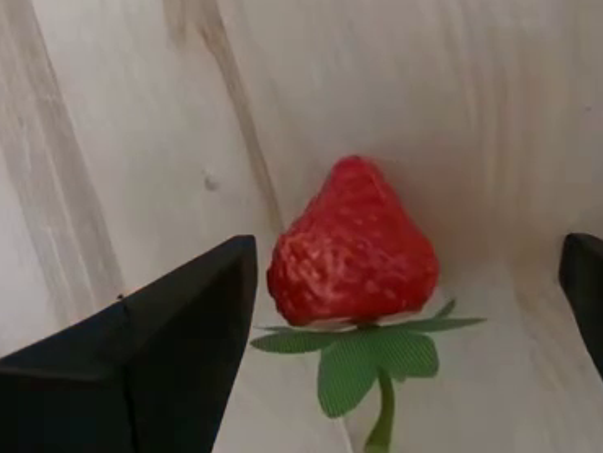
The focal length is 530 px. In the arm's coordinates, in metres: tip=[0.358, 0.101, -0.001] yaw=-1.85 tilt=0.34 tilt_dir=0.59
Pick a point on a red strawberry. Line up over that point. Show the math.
Red strawberry: at (354, 268)
Spot straight below the gripper: (410, 255)
Offset right in the picture ≈ -0.006 m
Offset up in the picture ≈ 0.003 m
Picture right, in the arm's axes = (cos(yaw), sin(yaw)) = (cos(-1.85), sin(-1.85)) = (-0.276, -0.961)
Picture up, in the arm's axes = (-sin(yaw), cos(yaw)) = (0.961, -0.276)
Move = offset right × picture right + offset up × picture up = -0.006 × (-0.276, -0.961) + 0.003 × (0.961, -0.276) = (0.005, 0.005) m
Goal = tip + move = (0.358, 0.101) + (0.005, 0.005) = (0.363, 0.106) m
Length of the move = √(0.005² + 0.005²) = 0.007 m
Lined up already (within 0.02 m)? 0.007 < 0.02, so yes
